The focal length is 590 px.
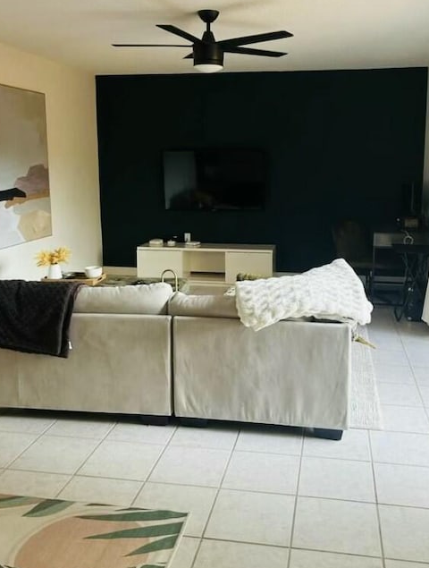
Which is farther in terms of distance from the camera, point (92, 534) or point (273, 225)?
point (273, 225)

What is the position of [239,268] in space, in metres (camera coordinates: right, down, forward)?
(0.29, -0.18, 6.89)

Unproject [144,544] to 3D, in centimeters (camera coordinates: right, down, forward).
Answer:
(-28, 102, 238)

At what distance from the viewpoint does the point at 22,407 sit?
352 cm

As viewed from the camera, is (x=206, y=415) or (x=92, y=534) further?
(x=206, y=415)

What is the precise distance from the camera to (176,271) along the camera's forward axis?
698 cm

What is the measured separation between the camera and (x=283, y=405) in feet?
10.5

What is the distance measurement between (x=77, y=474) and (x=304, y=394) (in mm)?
1222

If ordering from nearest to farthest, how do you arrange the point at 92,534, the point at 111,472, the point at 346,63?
the point at 92,534, the point at 111,472, the point at 346,63

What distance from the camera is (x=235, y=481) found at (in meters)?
2.83

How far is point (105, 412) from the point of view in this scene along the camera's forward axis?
3516 mm

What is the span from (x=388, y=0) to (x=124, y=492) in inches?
132

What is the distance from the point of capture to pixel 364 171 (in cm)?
680

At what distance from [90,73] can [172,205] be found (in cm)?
186

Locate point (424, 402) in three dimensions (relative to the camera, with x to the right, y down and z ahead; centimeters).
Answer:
(132, 75, 368)

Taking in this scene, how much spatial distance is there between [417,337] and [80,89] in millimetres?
4690

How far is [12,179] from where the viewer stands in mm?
5492

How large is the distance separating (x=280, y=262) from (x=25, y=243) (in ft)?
9.91

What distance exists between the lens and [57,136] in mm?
6327

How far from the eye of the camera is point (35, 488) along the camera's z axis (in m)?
2.81

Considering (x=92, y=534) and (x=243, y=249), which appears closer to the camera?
(x=92, y=534)

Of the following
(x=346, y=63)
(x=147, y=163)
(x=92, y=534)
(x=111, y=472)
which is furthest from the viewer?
(x=147, y=163)

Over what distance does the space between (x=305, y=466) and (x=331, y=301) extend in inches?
33.2
